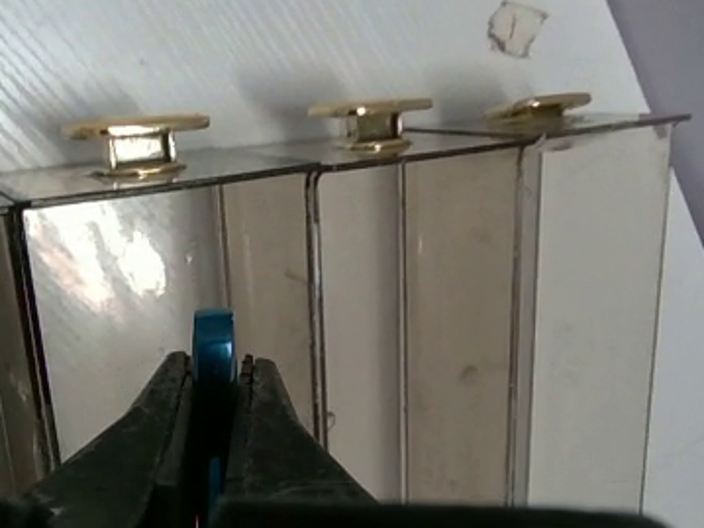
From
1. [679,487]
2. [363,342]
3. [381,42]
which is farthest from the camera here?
[679,487]

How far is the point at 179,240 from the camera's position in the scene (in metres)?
0.255

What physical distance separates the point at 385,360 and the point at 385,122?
110mm

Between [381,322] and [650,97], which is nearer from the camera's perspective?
[381,322]

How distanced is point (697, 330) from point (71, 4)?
37.3 centimetres

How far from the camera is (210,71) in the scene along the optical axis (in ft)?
0.827

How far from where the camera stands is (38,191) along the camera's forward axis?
0.587 ft

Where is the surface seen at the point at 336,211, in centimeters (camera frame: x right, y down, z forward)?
(-0.6, -2.0, 29.1)

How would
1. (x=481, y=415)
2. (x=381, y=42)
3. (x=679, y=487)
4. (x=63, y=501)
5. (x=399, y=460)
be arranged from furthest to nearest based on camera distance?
(x=679, y=487) → (x=481, y=415) → (x=399, y=460) → (x=381, y=42) → (x=63, y=501)

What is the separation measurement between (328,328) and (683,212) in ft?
0.734

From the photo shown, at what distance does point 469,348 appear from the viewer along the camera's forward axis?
34.6cm

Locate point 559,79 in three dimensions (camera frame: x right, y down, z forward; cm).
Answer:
(8.9, -7.9, 34.8)

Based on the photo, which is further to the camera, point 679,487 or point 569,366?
point 679,487

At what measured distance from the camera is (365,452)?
323 millimetres

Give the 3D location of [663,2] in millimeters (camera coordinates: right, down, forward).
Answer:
(131, -111, 348)

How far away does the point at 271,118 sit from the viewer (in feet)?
0.881

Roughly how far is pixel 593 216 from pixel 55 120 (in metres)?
0.240

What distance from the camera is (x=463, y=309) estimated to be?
33.9cm

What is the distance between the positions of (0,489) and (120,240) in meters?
0.088

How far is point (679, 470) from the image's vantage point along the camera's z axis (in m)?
0.470

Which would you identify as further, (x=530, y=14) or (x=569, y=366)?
(x=569, y=366)

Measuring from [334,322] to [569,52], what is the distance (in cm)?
15.9

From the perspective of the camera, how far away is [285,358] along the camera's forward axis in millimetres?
290
